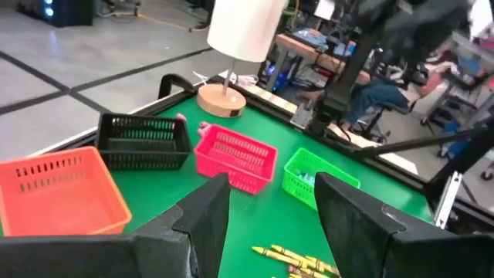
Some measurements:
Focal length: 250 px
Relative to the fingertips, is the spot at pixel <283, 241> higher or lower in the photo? lower
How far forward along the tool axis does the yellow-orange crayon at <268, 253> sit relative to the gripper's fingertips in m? 0.213
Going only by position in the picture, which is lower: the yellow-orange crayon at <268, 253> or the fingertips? the yellow-orange crayon at <268, 253>
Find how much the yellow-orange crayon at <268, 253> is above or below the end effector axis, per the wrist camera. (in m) down: 0.245
